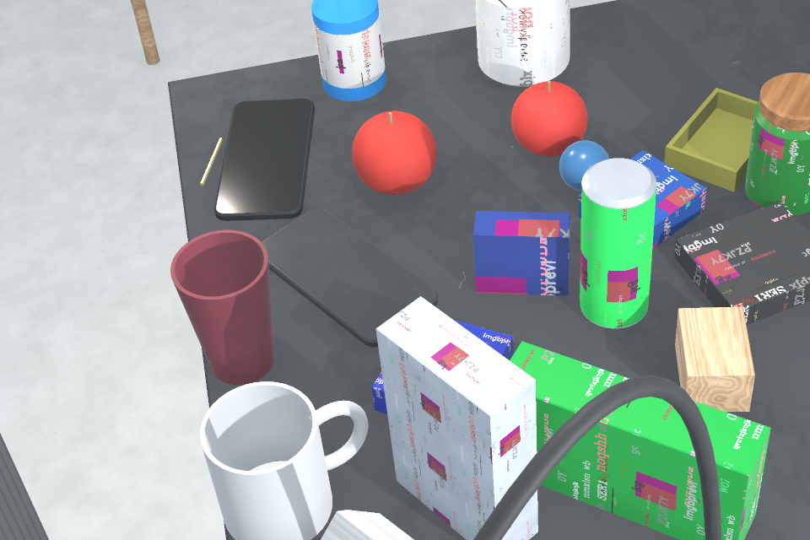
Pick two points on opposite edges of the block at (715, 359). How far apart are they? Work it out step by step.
Physical span ≈ 5.4 cm
Edge pixels: (677, 359), (752, 359)
Span in the image = 752 - 677 = 75 px
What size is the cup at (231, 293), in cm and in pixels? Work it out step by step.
Physical span ≈ 11.8 cm
Edge pixels: (205, 233), (266, 373)
Span in the image = √((266 - 205)² + (373 - 233)²) = 153 px
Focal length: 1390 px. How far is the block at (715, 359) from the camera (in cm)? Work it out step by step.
Depth = focal length · physical span / span in the image = 1390 · 5.4 / 75 = 100.1 cm
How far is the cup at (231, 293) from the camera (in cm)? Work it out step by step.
Depth = focal length · physical span / span in the image = 1390 · 11.8 / 153 = 107.2 cm
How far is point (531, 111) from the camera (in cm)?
118.2
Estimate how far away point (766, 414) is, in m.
1.003
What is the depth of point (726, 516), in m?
0.892
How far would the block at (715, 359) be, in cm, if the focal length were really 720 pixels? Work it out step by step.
Depth = focal length · physical span / span in the image = 720 · 5.4 / 75 = 51.8 cm
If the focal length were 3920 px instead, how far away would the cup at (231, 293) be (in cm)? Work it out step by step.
Depth = focal length · physical span / span in the image = 3920 · 11.8 / 153 = 302.3 cm
